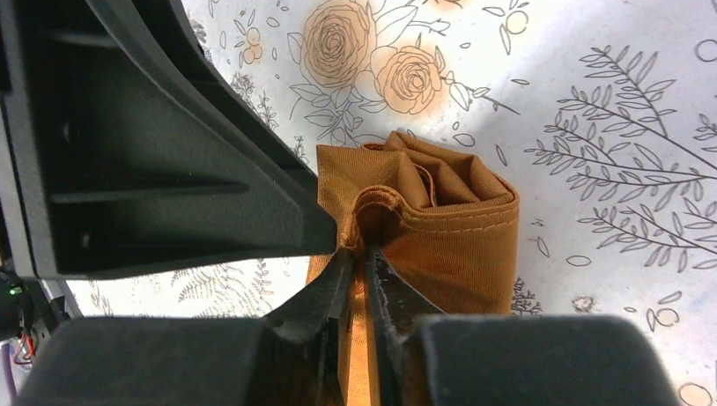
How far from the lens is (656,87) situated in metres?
0.116

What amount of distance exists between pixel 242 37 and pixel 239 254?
0.429 ft

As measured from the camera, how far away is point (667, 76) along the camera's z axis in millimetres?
114

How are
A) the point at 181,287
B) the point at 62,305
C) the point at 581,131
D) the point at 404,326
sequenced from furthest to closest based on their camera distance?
the point at 62,305, the point at 181,287, the point at 581,131, the point at 404,326

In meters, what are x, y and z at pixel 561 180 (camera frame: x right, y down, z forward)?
(0.071, -0.008, 0.132)

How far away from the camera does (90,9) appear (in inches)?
3.62

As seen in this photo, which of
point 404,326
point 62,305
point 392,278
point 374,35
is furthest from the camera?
point 62,305

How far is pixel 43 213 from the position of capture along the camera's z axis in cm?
9.6

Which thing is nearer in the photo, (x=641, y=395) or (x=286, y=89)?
(x=641, y=395)

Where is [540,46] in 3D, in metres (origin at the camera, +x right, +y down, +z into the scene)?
(0.063, -0.054, 0.130)

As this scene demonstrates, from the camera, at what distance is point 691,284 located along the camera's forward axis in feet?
0.385

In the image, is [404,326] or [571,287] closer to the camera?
[404,326]

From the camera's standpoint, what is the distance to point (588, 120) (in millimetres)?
126

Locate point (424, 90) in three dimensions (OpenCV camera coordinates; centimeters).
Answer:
(2.6, -4.5, 15.3)

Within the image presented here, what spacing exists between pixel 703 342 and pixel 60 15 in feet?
0.668

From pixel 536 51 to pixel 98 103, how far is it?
13.8 centimetres

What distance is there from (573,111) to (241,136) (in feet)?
0.357

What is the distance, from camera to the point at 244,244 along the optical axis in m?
0.122

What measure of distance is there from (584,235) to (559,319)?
0.115m

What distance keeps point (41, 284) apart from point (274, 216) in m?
0.399

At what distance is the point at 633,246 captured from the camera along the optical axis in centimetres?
12.4

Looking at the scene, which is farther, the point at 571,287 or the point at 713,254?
the point at 571,287

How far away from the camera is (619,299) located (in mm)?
128
